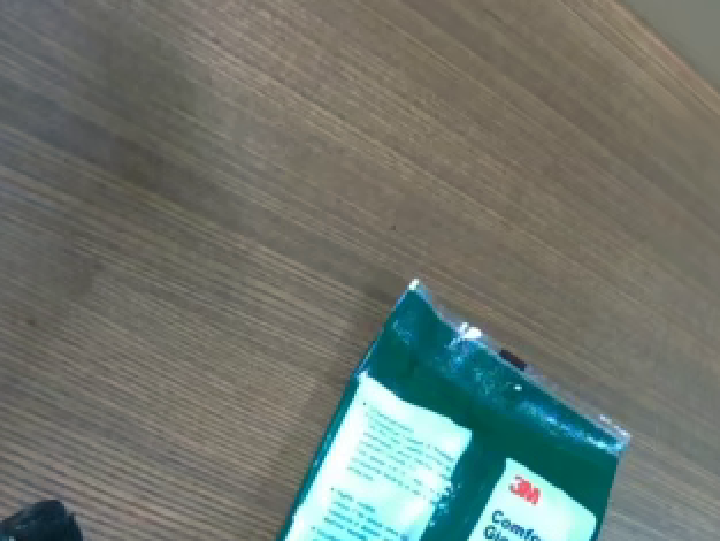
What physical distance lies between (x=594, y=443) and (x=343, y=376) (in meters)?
0.124

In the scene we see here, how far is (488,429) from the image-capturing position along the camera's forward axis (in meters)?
0.313

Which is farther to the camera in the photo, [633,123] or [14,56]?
[633,123]

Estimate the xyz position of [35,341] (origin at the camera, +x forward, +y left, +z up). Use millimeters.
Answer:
(271, 105, -24)

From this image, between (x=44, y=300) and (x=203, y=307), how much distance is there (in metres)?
0.051

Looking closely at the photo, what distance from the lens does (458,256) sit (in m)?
0.343

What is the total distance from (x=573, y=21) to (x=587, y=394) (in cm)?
20.8

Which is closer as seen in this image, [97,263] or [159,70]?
[97,263]

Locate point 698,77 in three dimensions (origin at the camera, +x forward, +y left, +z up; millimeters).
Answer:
(441, -212, 123)

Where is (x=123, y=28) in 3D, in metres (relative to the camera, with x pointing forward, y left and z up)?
(0.307, 0.088, 0.092)

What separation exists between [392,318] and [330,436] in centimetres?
5.5

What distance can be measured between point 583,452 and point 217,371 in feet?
0.542

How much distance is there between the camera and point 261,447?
0.953 ft

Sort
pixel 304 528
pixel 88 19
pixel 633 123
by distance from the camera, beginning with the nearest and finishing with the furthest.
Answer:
pixel 304 528
pixel 88 19
pixel 633 123

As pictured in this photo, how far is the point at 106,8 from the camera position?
0.306m

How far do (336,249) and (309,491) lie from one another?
0.098m

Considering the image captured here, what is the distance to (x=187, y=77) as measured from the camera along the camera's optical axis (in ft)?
1.024

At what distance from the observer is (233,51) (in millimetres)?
322

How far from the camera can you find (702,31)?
0.416m

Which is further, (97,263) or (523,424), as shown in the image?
(523,424)

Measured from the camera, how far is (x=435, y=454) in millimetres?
301

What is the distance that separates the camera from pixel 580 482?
326 mm

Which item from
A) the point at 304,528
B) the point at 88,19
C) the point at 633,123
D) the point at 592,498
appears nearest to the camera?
the point at 304,528
